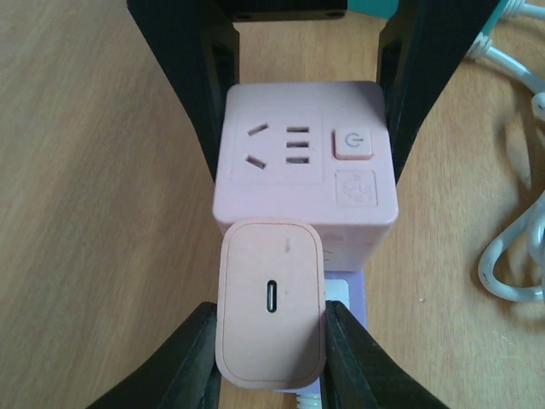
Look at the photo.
1. Looking at this photo, what's the depth of the spot at column 57, row 140?
24.3 cm
2. Depth reading at the spot at column 191, row 149?
22.8 cm
3. distance from the spot at column 263, row 359 to the spot at column 57, row 140?
23.9 cm
4. Can you tell me whether the spot at column 236, row 172 or the spot at column 261, row 336 is closer to the camera?
the spot at column 261, row 336
